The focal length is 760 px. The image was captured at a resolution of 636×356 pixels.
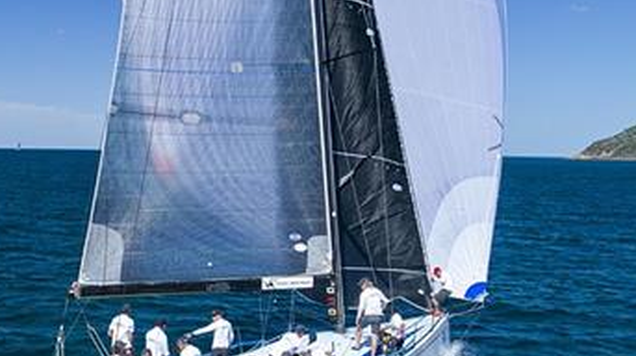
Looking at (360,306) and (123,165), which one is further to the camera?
(360,306)

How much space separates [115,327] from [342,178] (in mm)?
6873

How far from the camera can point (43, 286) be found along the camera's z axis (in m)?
31.3

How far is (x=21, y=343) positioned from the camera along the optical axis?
901 inches

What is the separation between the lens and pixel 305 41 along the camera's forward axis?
54.4 ft

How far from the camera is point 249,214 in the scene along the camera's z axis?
16.7m

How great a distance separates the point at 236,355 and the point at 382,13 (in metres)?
9.67

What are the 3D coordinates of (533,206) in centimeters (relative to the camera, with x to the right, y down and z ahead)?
(2045, 272, 7736)

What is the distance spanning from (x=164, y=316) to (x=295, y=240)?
1159 cm

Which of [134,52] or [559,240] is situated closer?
[134,52]

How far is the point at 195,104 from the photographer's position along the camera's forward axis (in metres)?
15.6

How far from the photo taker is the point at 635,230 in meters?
56.9

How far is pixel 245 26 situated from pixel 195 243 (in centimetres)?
474

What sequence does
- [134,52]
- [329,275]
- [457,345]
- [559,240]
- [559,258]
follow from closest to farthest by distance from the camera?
[134,52]
[329,275]
[457,345]
[559,258]
[559,240]

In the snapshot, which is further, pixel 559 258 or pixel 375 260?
pixel 559 258

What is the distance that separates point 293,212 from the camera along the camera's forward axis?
1726 cm

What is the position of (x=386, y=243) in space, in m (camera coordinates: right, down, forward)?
(1.70, 1.69, 20.13)

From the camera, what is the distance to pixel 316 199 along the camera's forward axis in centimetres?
1745

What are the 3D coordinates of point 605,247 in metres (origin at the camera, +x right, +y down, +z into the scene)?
(16.89, 4.11, 48.35)

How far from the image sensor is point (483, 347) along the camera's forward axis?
2540cm

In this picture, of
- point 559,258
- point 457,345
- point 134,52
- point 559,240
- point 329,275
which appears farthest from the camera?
point 559,240

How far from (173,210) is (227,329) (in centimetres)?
298

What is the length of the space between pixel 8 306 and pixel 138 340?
6396 mm
